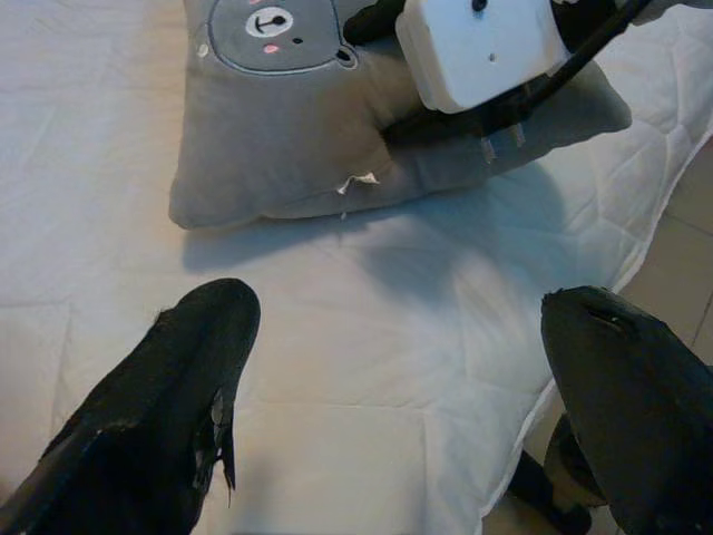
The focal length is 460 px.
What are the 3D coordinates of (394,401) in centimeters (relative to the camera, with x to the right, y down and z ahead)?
(1.9, 7.3, 25.2)

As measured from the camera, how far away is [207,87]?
0.765 feet

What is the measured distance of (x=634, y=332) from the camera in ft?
0.24

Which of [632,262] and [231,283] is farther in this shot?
[632,262]

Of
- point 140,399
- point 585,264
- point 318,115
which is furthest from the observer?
point 585,264

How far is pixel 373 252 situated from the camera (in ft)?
0.97

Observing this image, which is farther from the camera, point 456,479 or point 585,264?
point 585,264

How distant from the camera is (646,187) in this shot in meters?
0.40

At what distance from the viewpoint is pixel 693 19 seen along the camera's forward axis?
0.50 m

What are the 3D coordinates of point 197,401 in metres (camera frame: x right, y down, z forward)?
(-0.025, 0.020, 0.070)

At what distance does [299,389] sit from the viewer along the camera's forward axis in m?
0.25

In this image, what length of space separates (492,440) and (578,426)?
0.646ft

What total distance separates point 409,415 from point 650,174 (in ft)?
1.06

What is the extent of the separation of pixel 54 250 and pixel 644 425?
1.102 feet

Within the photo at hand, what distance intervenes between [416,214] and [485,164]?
63 millimetres

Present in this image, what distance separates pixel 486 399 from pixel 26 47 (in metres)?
0.50

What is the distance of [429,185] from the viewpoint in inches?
10.62

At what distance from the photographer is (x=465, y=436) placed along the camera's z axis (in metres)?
0.26

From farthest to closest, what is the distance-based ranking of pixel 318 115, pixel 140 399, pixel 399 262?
pixel 399 262 > pixel 318 115 > pixel 140 399

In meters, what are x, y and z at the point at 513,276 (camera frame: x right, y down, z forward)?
(0.103, 0.006, 0.309)

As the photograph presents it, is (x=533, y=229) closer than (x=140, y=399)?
No

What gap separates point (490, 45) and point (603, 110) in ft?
0.43

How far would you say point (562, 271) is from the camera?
0.33 metres
